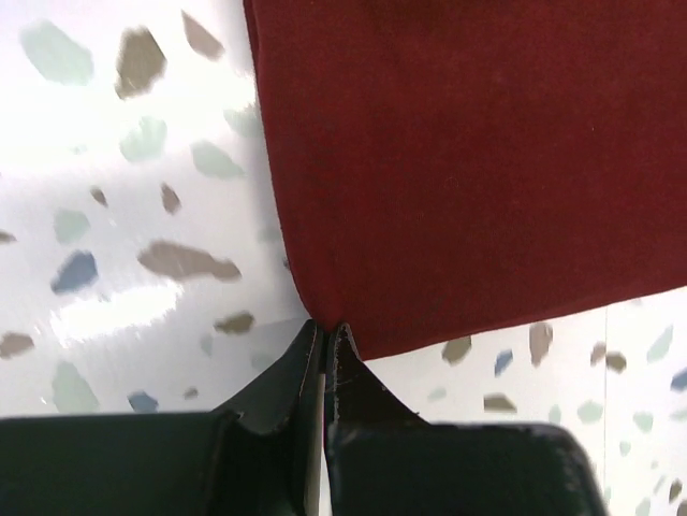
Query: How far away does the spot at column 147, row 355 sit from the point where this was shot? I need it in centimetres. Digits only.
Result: 13.9
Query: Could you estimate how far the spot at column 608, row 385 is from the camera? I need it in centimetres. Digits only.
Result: 19.5
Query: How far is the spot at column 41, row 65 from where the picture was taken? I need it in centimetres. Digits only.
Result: 11.4
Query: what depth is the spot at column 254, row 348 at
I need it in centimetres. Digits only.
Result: 14.8
